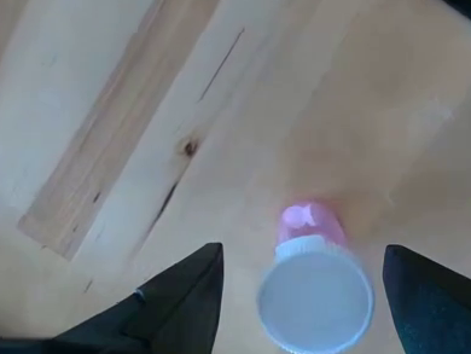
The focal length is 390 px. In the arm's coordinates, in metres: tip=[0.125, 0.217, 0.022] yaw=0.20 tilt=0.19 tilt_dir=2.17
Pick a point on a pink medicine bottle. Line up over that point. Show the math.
Pink medicine bottle: pixel (315, 301)
Where the gripper would land: (311, 263)
Error right in the picture: about 0.001 m
Error up in the picture: about -0.001 m
Picture right, in the arm's axes = (cos(yaw), sin(yaw)) = (cos(0.20), sin(0.20)) = (0.980, 0.199)
Picture up, in the arm's axes = (-sin(yaw), cos(yaw)) = (-0.199, 0.980)
Move = error right * picture right + error up * picture up = 0.001 * (0.980, 0.199) + (-0.001) * (-0.199, 0.980) = (0.001, -0.001) m
New position = tip + move = (0.125, 0.217) + (0.001, -0.001) = (0.126, 0.216) m
Length of the move = sqrt(0.001^2 + (-0.001)^2) = 0.001 m
Already lined up (within 0.02 m)? 0.001 < 0.02, so yes
